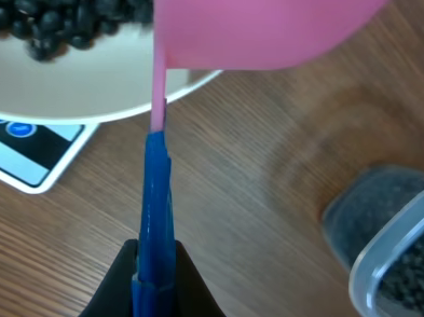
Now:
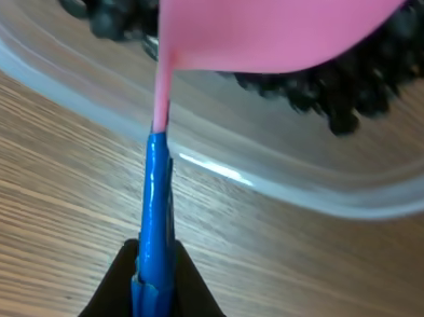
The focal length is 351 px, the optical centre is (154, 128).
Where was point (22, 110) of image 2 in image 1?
[261, 293]
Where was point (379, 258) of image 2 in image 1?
out of view
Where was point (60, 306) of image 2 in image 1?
out of view
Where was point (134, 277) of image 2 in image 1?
on the gripper
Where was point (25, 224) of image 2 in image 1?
out of view
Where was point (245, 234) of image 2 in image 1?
out of view
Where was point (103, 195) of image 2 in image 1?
out of view
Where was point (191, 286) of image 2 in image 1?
on the gripper
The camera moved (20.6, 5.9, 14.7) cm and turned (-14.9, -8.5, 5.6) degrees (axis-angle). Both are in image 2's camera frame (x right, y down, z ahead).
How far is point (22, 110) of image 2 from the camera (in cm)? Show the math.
In image 1: (261, 293)
Lens distortion: small
Corrected for the turn = (261, 293) rotated by (14.9, 8.5, -5.6) degrees = (321, 185)
Shift in x = 321 − 22 = 299 px
Pixels from centre = 321 − 154 = 167 px
Depth = (focal length × move right − pixels from centre × move ahead) ÷ shift = (351 × 20.6 − 167 × 14.7) ÷ 299 = (7230.6 − 2454.9) ÷ 299 = 4775.7 ÷ 299 = 16.0 cm
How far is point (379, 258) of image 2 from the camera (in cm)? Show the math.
In image 1: out of view, so can't triangulate
Estimated depth ≈ 24.8 cm
